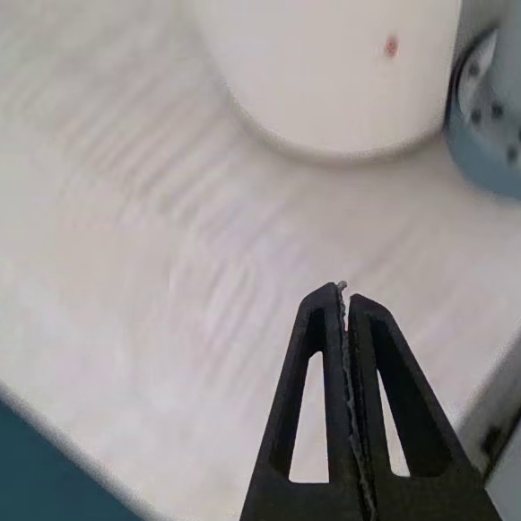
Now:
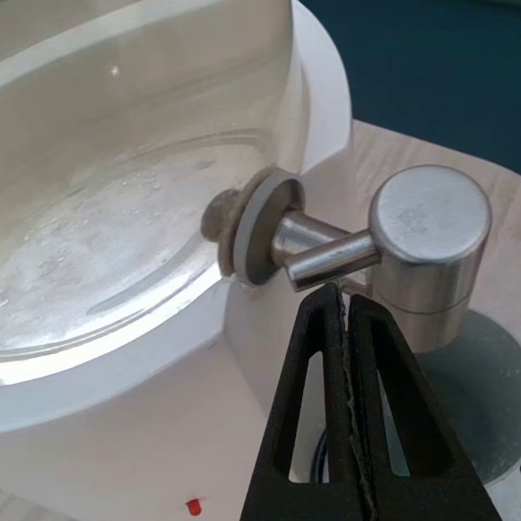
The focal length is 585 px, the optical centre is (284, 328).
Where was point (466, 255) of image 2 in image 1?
out of view
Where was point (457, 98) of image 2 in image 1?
out of view
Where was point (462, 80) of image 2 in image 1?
out of view
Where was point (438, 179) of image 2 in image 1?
out of view
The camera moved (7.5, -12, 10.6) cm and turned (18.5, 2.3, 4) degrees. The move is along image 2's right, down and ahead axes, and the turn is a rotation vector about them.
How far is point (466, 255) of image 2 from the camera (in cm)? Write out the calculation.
Same point in image 1: out of view, so can't triangulate
Depth by eye ≈ 10.5 cm
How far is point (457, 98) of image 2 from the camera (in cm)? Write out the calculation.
Same point in image 1: out of view, so can't triangulate
Depth by eye ≈ 92.8 cm
